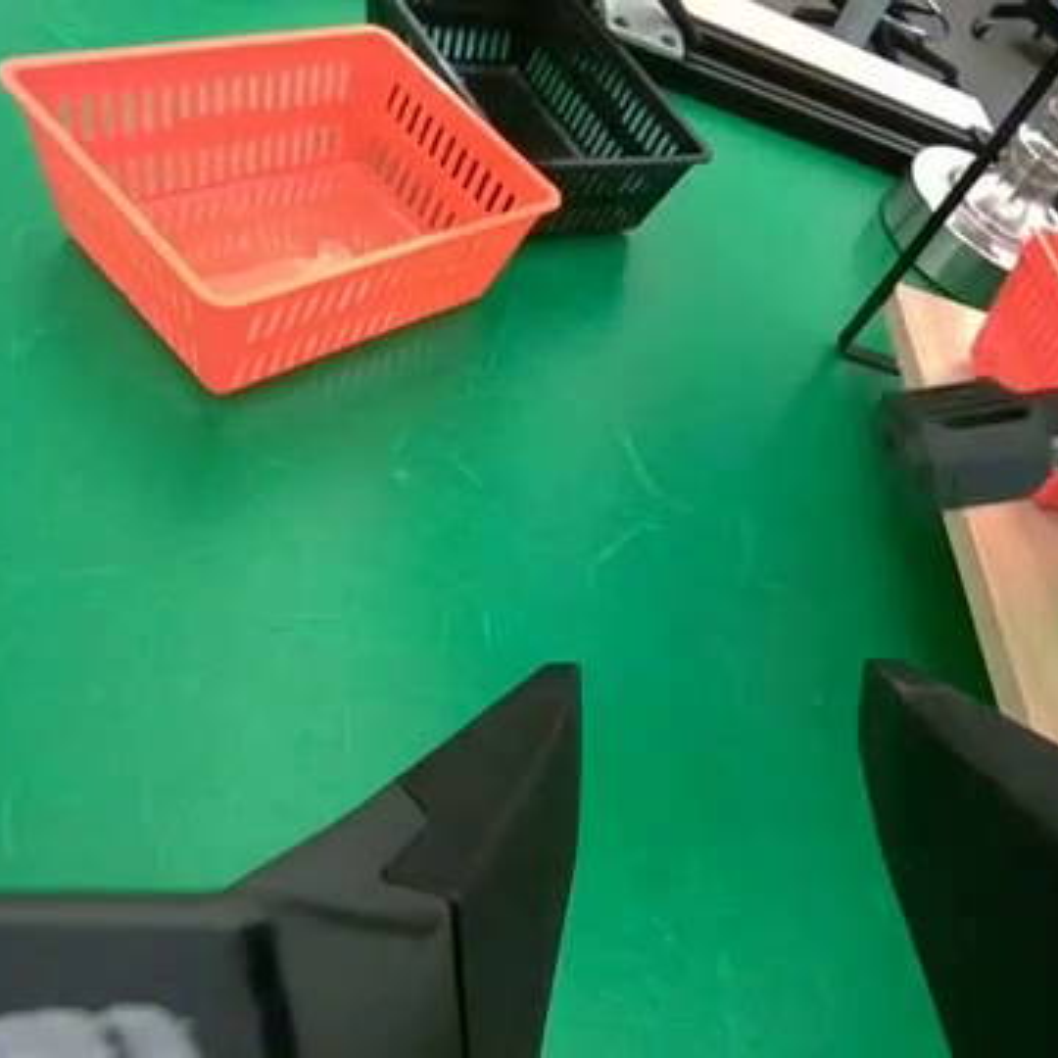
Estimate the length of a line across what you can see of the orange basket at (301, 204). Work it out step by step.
Real size ≈ 14.7 cm
Edge pixels: (77, 242), (456, 98)
Apparent size = sqrt((456 - 77)^2 + (242 - 98)^2) = 405 px
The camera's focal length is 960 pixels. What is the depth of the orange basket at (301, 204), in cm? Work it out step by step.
Depth = focal length * real size / apparent size = 960 * 14.7 / 405 = 34.8 cm
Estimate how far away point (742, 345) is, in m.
0.443
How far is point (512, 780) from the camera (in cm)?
7.4
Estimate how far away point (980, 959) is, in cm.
7.8
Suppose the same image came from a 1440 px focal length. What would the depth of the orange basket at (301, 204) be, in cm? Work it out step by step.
Depth = focal length * real size / apparent size = 1440 * 14.7 / 405 = 52.3 cm
